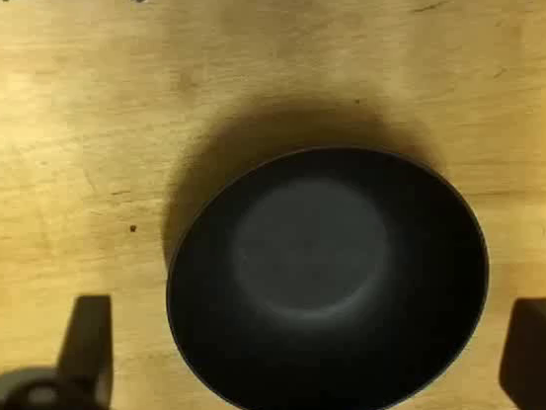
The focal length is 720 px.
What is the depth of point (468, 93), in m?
0.396
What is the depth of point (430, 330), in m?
0.427
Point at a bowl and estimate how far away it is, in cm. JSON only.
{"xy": [327, 277], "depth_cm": 44.5}
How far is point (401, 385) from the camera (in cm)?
43.1
